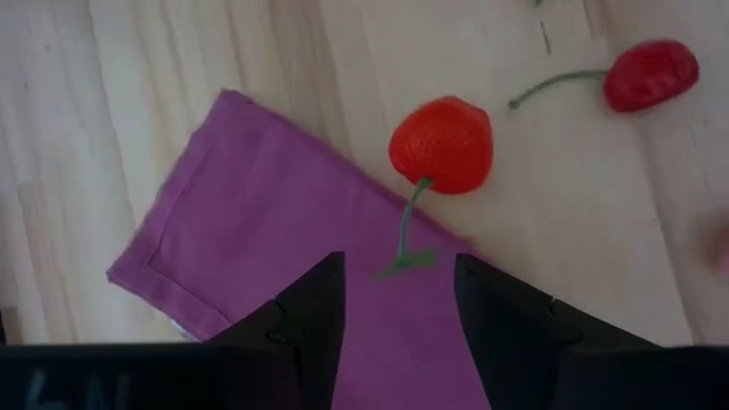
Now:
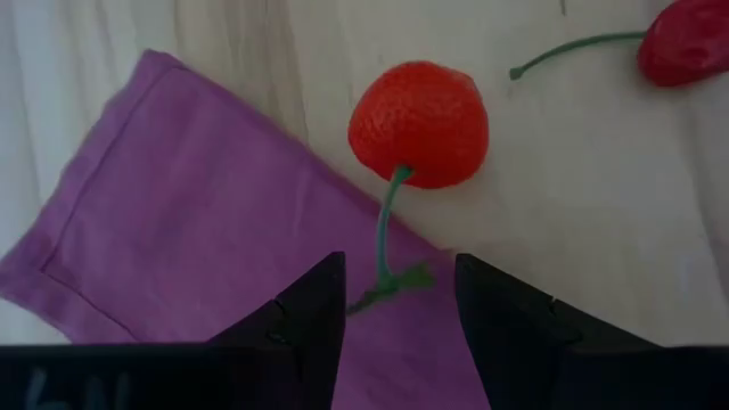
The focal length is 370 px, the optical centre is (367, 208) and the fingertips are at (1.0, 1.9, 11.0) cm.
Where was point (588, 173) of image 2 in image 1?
[571, 178]
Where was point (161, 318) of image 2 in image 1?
[241, 299]
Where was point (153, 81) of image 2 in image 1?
[228, 115]
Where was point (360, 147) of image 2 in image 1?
[398, 161]
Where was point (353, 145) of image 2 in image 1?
[392, 159]
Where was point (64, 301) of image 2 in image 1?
[166, 288]
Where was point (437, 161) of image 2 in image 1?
[458, 173]
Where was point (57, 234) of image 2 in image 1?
[158, 237]
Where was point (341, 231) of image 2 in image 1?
[381, 226]
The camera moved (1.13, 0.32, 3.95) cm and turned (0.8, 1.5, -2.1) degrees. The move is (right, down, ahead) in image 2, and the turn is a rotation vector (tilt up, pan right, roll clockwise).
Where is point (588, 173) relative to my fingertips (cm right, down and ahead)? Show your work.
Match in image 1: (571, 178)
Lens distortion: small
Corrected for the turn = (571, 178) rotated by (-0.8, -1.5, 2.1) degrees = (559, 191)
Disparity in x = 559 - 588 = -29 px
Pixels from centre = 559 - 367 = 192 px
Depth = (focal length * move right - pixels from centre * move ahead) / disparity = (370 * 1.13 - 192 * 3.95) / (-29) = (418.1 - 758.4) / (-29) = -340.3 / (-29) = 11.7 cm
Right of the camera = (x - centre x) * depth / focal length = (588 - 367) * 11.7 / 370 = 7.0 cm
Down from the camera = (y - centre y) * depth / focal length = (173 - 208) * 11.7 / 370 = -1.1 cm
Offset = (right, down, depth) - fingertips = (7.0, -1.1, 11.7) - (1.0, 1.9, 11.0) = (6.0, -3.0, 0.7) cm
Between the fingers? no
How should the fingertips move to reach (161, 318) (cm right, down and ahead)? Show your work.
Match in image 1: (241, 299)
Lens distortion: small
Corrected for the turn = (241, 299) rotated by (-0.8, -1.5, 2.1) degrees = (226, 300)
Disparity in x = 226 - 161 = 65 px
Pixels from centre = 226 - 367 = -141 px
Depth = (focal length * move right - pixels from centre * move ahead) / disparity = (370 * 1.13 - (-141) * 3.95) / 65 = (418.1 - (-556.95)) / 65 = 975.05 / 65 = 15.0 cm
Right of the camera ≈ -8.5 cm
Down from the camera ≈ 4.5 cm
Offset = (right, down, depth) - fingertips = (-8.5, 4.5, 15.0) - (1.0, 1.9, 11.0) = (-9.5, 2.6, 4.0) cm
Between the fingers? no
